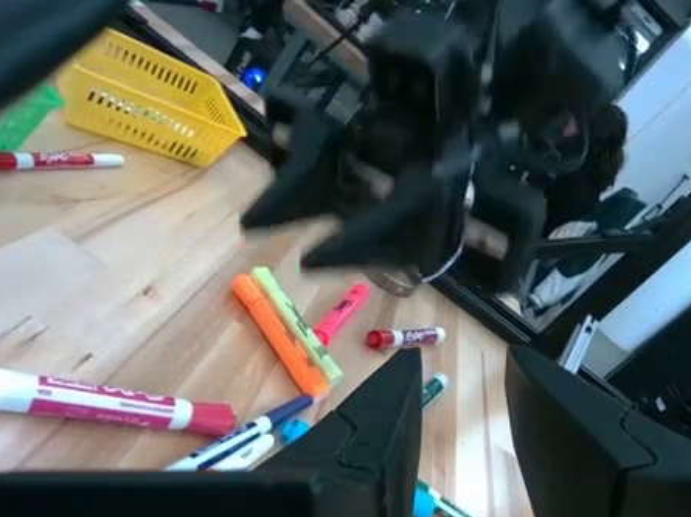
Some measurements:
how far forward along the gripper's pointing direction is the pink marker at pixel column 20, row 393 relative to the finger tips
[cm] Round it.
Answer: 10
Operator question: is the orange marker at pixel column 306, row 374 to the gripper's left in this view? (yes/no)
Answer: Yes.
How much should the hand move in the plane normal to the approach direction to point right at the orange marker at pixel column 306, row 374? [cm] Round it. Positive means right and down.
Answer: (-10, 14)
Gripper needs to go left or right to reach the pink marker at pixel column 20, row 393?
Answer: left
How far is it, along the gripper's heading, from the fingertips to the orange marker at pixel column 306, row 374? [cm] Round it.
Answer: 23
